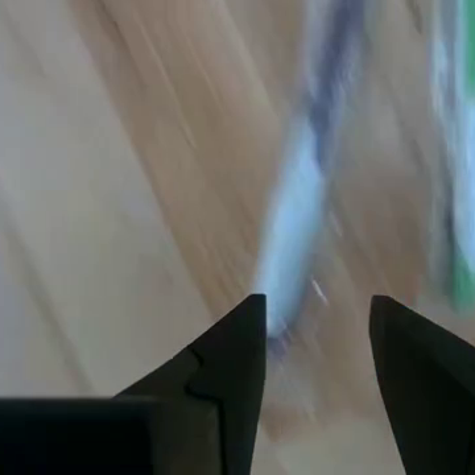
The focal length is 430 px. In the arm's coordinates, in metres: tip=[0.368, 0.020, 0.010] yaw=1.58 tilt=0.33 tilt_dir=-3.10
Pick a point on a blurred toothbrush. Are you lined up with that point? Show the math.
Blurred toothbrush: at (298, 226)
Going straight down, the gripper lands at: (314, 297)
Error right in the picture ≈ -0.005 m
Error up in the picture ≈ 0.021 m
Picture right, in the arm's axes = (cos(yaw), sin(yaw)) = (cos(1.58), sin(1.58)) = (-0.009, 1.000)
Picture up, in the arm's axes = (-sin(yaw), cos(yaw)) = (-1.000, -0.009)
Move = error right × picture right + error up × picture up = -0.005 × (-0.009, 1.000) + 0.021 × (-1.000, -0.009) = (-0.021, -0.005) m
Goal = tip + move = (0.368, 0.020) + (-0.021, -0.005) = (0.347, 0.015) m
Distance to move = √((-0.021)² + (-0.005)²) = 0.022 m
Lined up (within 0.02 m)? 0.022 ≥ 0.02, so no
